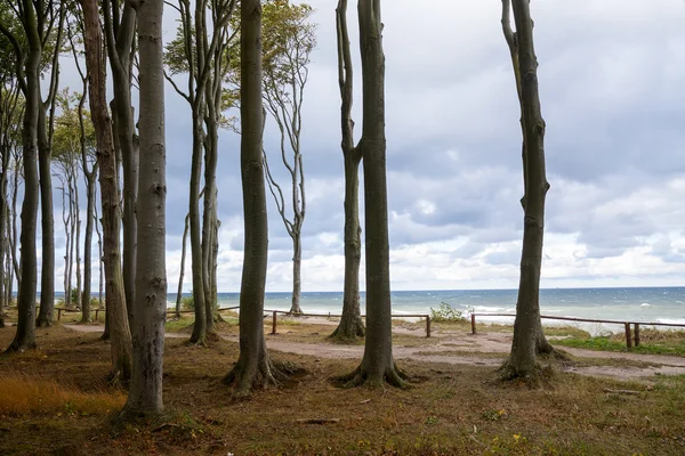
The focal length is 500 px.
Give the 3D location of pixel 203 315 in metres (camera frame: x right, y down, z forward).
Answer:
(-3.80, 2.39, 13.55)

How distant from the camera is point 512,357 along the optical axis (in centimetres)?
852

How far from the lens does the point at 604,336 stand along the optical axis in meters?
15.4

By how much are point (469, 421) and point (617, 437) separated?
157cm

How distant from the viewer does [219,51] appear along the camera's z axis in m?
15.7

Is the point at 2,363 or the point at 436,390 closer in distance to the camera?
the point at 436,390

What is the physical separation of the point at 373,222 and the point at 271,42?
19.4 m

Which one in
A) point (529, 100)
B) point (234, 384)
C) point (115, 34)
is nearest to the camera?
point (234, 384)

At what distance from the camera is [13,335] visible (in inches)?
614

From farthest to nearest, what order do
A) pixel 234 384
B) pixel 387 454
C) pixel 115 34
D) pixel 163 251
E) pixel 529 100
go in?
pixel 115 34
pixel 529 100
pixel 234 384
pixel 163 251
pixel 387 454

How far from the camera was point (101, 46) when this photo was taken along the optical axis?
9.69 metres

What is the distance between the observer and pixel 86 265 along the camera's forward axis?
25438 mm

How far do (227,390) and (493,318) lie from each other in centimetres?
4164

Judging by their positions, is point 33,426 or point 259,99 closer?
point 33,426

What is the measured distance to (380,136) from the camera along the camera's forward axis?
28.9 ft

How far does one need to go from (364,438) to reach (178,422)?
1988 mm

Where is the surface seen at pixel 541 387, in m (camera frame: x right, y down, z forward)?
(3.20, 2.55, 7.94)

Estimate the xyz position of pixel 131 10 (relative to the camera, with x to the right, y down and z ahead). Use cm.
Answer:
(-448, -462, 1052)

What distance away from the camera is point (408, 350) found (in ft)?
42.8

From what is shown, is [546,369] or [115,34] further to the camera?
[115,34]

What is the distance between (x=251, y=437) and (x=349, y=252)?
10.2 meters

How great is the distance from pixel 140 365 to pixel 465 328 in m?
16.1

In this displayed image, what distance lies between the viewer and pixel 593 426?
572 centimetres
